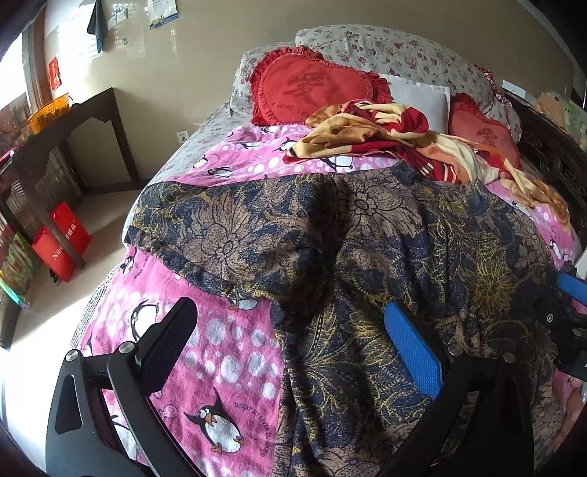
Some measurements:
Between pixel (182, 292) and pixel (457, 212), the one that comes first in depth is pixel (182, 292).
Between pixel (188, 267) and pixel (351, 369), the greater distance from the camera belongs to pixel (188, 267).
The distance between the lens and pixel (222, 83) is 92.9cm.
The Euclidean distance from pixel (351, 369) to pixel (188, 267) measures 18.4cm.
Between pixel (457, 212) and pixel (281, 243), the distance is 23.6cm.
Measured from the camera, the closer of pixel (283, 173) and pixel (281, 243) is pixel (281, 243).
